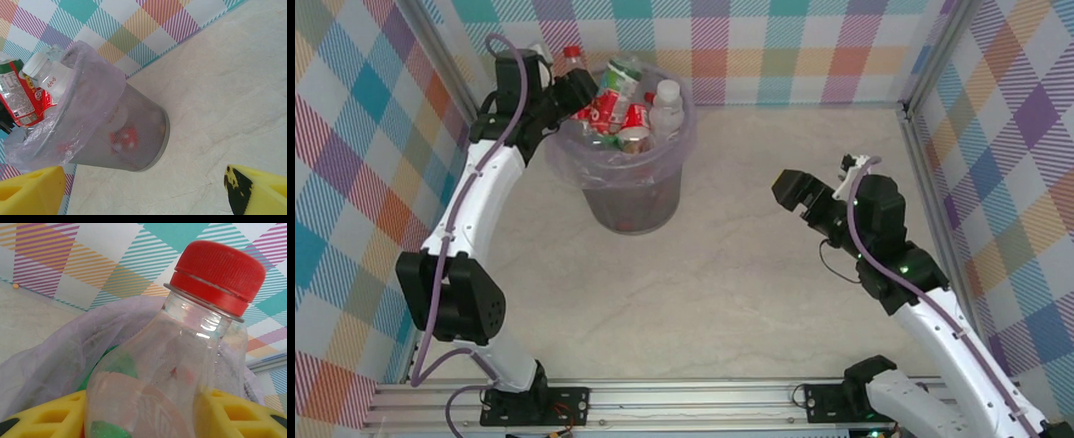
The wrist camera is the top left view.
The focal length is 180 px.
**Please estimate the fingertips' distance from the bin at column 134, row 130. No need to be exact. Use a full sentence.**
The distance from the fingertips to the bin at column 134, row 130 is 12 inches.

